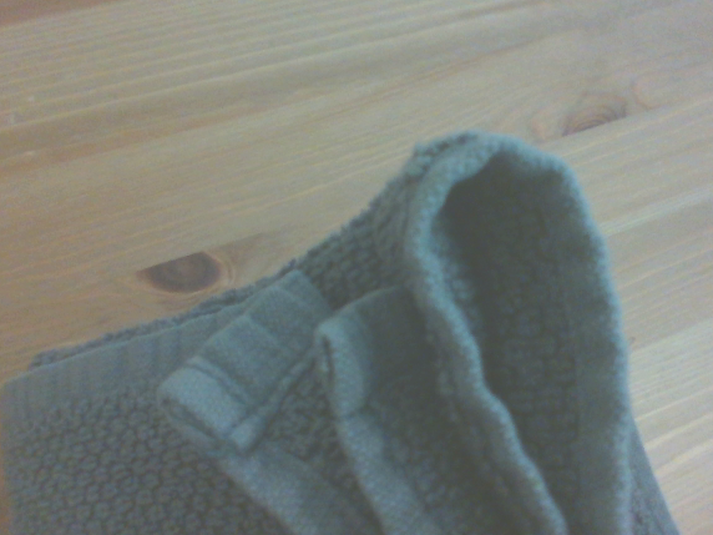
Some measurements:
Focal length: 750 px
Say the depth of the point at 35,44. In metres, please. Looks like 0.282 metres.
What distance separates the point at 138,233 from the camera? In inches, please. That's 10.6 inches.
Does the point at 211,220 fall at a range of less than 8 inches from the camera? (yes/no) no
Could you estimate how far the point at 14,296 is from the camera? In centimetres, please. Depth: 25.3 centimetres.
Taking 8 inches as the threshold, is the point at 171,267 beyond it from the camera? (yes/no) yes
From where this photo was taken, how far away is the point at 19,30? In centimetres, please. The point at 19,30 sits about 28.2 centimetres away.
